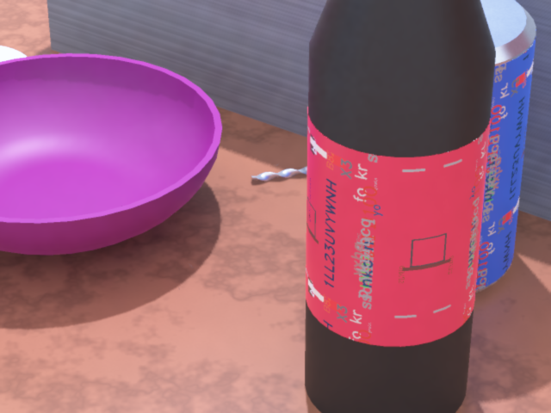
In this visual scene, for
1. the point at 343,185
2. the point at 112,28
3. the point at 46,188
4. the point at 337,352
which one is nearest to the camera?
the point at 343,185

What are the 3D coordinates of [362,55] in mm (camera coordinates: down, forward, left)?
(-46, 471, -27)

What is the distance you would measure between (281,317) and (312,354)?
5.6 cm

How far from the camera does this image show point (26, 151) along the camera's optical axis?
0.70 metres

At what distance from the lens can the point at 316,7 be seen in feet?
2.23

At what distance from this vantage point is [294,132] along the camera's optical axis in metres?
0.72

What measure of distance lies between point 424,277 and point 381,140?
55 millimetres

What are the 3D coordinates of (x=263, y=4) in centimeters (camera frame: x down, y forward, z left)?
(-9.1, 69.8, 0.5)

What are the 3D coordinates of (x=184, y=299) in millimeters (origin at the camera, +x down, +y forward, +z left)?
(37, 613, 36)

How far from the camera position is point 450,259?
51.0 centimetres

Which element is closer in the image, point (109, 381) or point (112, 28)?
point (109, 381)

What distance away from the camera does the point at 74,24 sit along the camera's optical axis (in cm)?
77.6

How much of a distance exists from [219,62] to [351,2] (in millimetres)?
263

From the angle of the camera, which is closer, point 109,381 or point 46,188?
point 109,381

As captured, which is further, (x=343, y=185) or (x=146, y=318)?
(x=146, y=318)

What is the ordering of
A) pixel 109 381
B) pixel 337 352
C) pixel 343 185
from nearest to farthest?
pixel 343 185 < pixel 337 352 < pixel 109 381

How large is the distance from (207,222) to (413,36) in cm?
21.4

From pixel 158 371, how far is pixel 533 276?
6.31 inches

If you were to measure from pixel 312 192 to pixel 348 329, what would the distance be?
0.05m

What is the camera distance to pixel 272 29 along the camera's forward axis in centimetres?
70.1

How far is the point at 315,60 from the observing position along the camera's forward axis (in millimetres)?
486

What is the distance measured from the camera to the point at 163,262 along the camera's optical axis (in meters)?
0.63

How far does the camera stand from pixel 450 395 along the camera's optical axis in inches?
21.53
